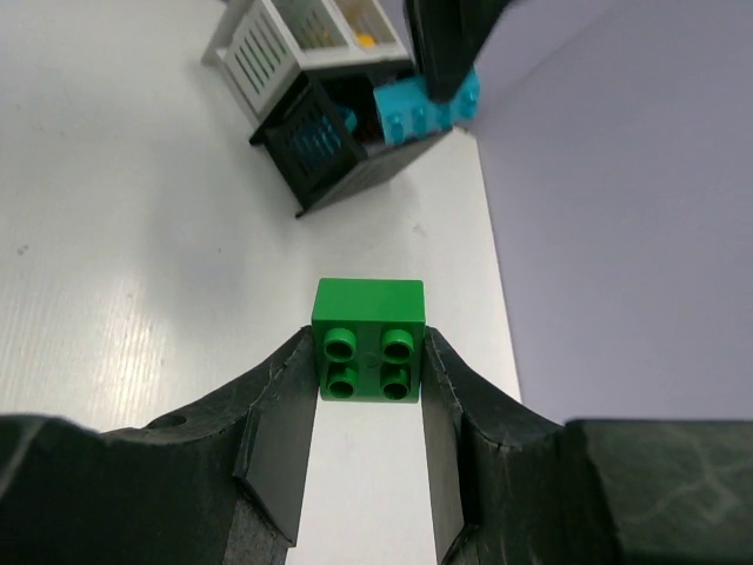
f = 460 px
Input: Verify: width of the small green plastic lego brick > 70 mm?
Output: no
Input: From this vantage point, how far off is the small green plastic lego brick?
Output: ~128 mm
